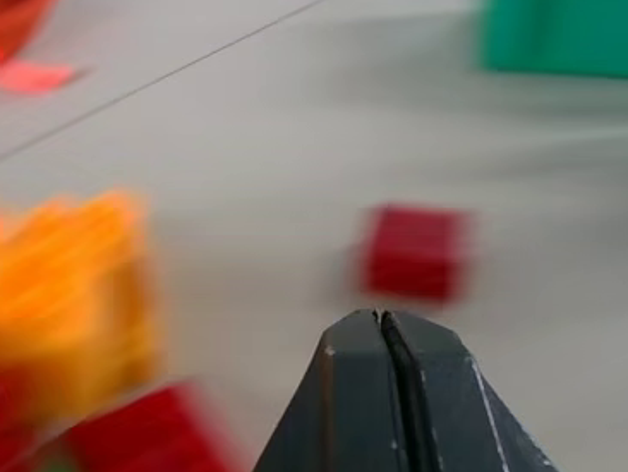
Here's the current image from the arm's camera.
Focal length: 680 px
measured depth of the spot at (344, 270) (millimetres)	211
point-to-point distance the spot at (14, 19)–the spot at (455, 366) (millimetres)	333
more distant of the spot at (455, 366) / the spot at (14, 19)	spot at (14, 19)
the spot at (119, 294) z distance from camera (millimetres)	170
the spot at (405, 393) compared to the spot at (78, 84), nearer	spot at (405, 393)
the spot at (72, 419) z distance from camera (millimetres)	146
the spot at (344, 270) / the spot at (78, 84) distance (millimetres)	205
